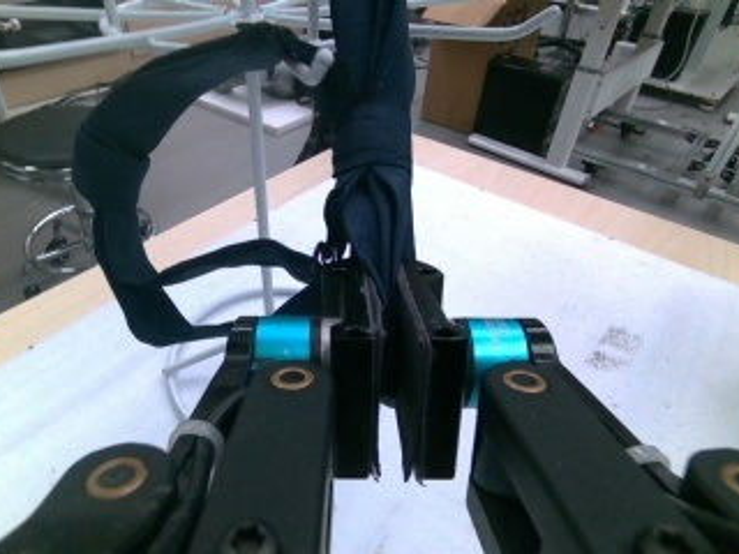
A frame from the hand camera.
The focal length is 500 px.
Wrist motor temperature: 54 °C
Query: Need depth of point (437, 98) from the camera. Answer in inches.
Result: about 87.1 in
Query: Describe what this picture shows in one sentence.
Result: A black robotic gripper with bright blue parts holds dark navy fabric beside a white wire rack, above a white-topped table with a wooden edge.
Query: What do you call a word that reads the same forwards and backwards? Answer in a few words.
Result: A palindrome
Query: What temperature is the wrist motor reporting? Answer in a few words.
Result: 54 °C
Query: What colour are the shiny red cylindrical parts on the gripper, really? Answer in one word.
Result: Blue
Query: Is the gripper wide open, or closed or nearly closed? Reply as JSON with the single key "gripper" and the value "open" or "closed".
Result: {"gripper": "closed"}
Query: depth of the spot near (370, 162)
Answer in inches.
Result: about 4.4 in
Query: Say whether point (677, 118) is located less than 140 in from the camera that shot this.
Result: yes
